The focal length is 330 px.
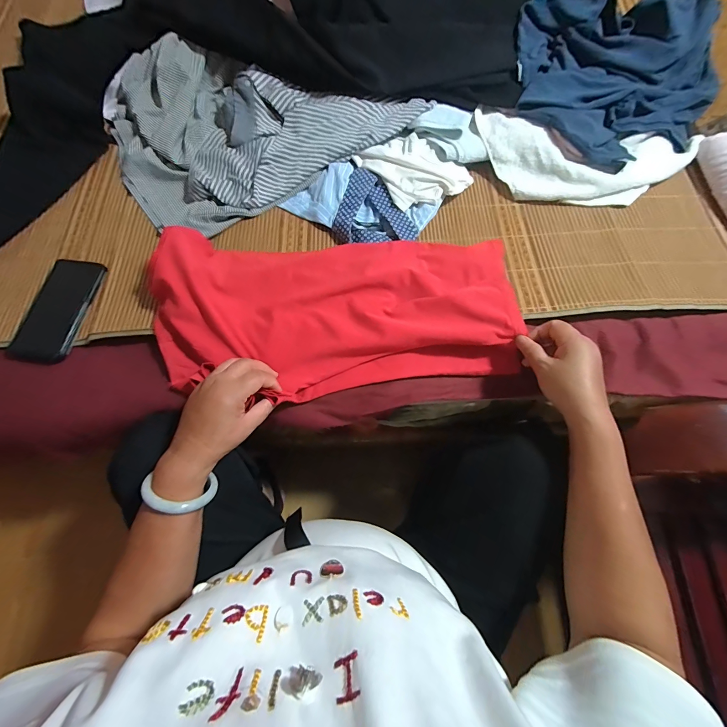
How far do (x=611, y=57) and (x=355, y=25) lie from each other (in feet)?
1.474

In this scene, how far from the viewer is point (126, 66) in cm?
61.1

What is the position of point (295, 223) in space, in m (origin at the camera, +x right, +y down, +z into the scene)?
(-0.113, -0.232, 0.544)

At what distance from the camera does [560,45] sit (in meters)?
0.575

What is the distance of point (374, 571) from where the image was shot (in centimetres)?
29.0

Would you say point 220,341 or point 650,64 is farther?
point 650,64

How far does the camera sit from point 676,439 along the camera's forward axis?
0.345m

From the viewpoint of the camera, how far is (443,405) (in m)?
0.464

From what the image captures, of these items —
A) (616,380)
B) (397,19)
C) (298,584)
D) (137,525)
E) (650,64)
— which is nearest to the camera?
(298,584)

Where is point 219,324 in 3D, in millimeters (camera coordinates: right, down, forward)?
(-196, -53, 447)

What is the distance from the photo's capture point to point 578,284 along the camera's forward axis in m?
0.478

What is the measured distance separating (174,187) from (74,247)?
18.7cm

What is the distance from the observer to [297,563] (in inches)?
11.66

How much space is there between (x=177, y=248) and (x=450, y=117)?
0.484 m

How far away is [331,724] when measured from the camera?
188mm

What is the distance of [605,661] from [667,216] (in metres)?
0.618

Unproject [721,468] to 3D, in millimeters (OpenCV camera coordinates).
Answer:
(350, 103, 321)

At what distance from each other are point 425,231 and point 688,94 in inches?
21.50

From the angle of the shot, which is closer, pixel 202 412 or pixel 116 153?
pixel 202 412

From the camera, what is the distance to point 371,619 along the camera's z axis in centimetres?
23.5

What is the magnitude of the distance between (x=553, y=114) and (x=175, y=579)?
0.821 meters

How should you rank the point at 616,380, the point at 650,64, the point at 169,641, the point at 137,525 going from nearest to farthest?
the point at 169,641 < the point at 137,525 < the point at 616,380 < the point at 650,64
